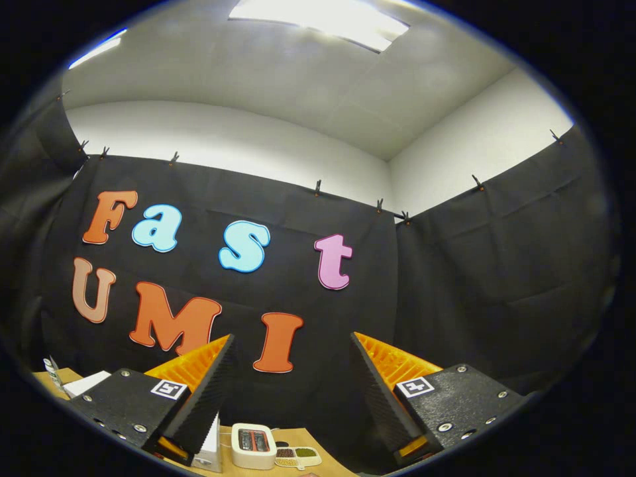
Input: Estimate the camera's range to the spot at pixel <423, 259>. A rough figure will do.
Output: Approximately 99 cm.
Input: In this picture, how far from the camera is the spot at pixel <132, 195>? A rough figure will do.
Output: About 72 cm.
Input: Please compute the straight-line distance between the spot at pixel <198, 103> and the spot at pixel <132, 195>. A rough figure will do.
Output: Somewhere around 212 cm.
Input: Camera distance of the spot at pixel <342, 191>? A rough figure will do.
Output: Maybe 201 cm.
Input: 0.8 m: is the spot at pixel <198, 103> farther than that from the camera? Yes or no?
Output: Yes
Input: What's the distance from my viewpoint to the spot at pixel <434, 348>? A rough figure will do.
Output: It's about 70 cm away.
